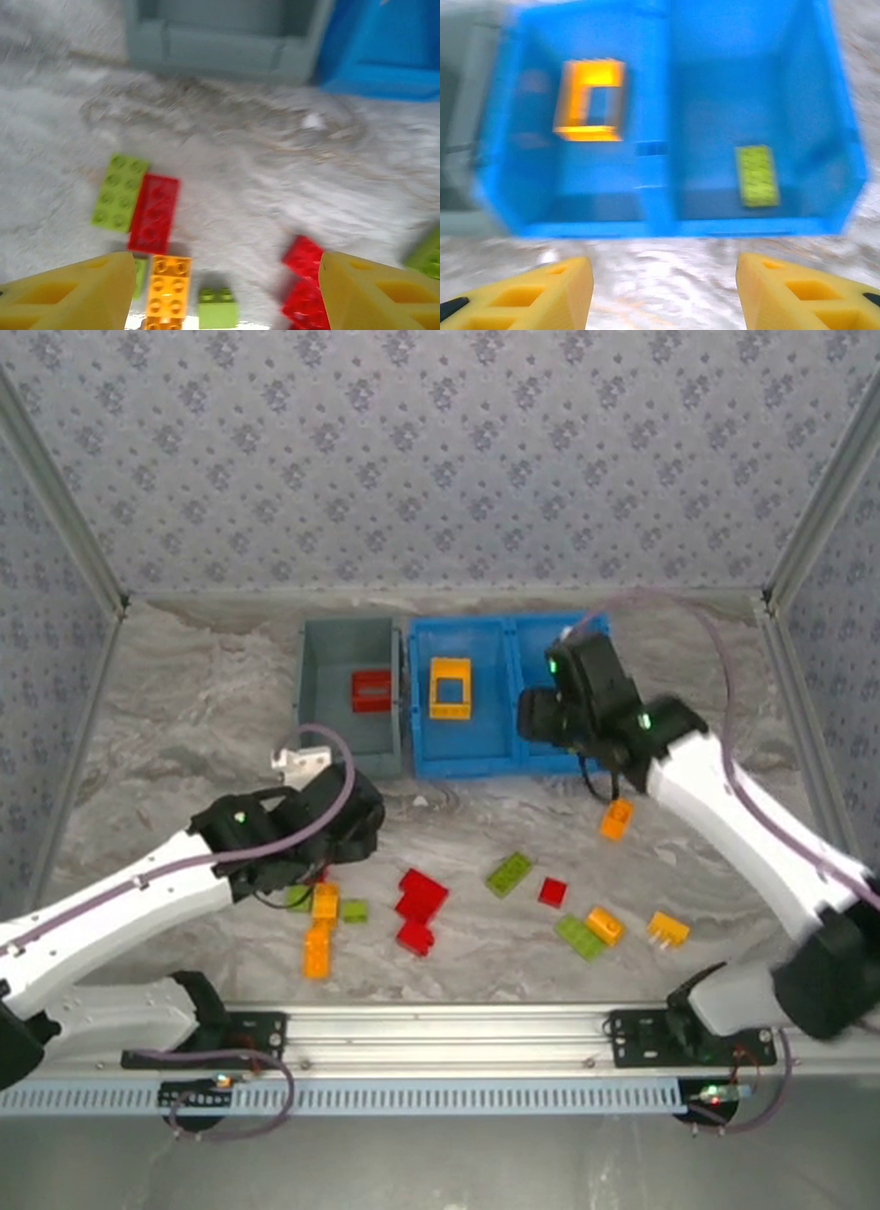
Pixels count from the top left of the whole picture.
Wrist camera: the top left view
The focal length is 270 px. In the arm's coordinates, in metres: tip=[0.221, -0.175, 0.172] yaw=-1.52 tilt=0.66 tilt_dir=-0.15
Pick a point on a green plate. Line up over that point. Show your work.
Green plate: at (120, 190)
Going straight down, the gripper lands at: (202, 238)
Gap right in the image ≈ -0.069 m
Gap up in the image ≈ 0.040 m
Image right, in the arm's axes = (cos(yaw), sin(yaw)) = (cos(-1.52), sin(-1.52)) = (0.051, -0.999)
Image up, in the arm's axes = (-sin(yaw), cos(yaw)) = (0.999, 0.051)
Move = gap right × image right + gap up × image up = -0.069 × (0.051, -0.999) + 0.040 × (0.999, 0.051) = (0.036, 0.071) m
Goal = tip + move = (0.221, -0.175) + (0.036, 0.071) = (0.257, -0.104) m
Length of the move = √(0.036² + 0.071²) = 0.080 m
Already lined up (within 0.02 m)? 0.080 ≥ 0.02, so no
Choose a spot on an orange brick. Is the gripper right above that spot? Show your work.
Orange brick: at (168, 289)
Going straight down, the gripper lands at: (202, 238)
Gap right in the image ≈ -0.027 m
Gap up in the image ≈ -0.039 m
Image right, in the arm's axes = (cos(yaw), sin(yaw)) = (cos(-1.52), sin(-1.52)) = (0.051, -0.999)
Image up, in the arm's axes = (-sin(yaw), cos(yaw)) = (0.999, 0.051)
Move = gap right × image right + gap up × image up = -0.027 × (0.051, -0.999) + (-0.039) × (0.999, 0.051) = (-0.040, 0.025) m
Goal = tip + move = (0.221, -0.175) + (-0.040, 0.025) = (0.181, -0.150) m
Length of the move = √((-0.040)² + 0.025²) = 0.047 m
Lined up (within 0.02 m)? 0.047 ≥ 0.02, so no
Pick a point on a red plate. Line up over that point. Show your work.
Red plate: at (155, 212)
Going straight down, the gripper lands at: (202, 238)
Gap right in the image ≈ -0.041 m
Gap up in the image ≈ 0.022 m
Image right, in the arm's axes = (cos(yaw), sin(yaw)) = (cos(-1.52), sin(-1.52)) = (0.051, -0.999)
Image up, in the arm's axes = (-sin(yaw), cos(yaw)) = (0.999, 0.051)
Move = gap right × image right + gap up × image up = -0.041 × (0.051, -0.999) + 0.022 × (0.999, 0.051) = (0.020, 0.042) m
Goal = tip + move = (0.221, -0.175) + (0.020, 0.042) = (0.241, -0.133) m
Length of the move = √(0.020² + 0.042²) = 0.047 m
Already lined up (within 0.02 m)? 0.047 ≥ 0.02, so no
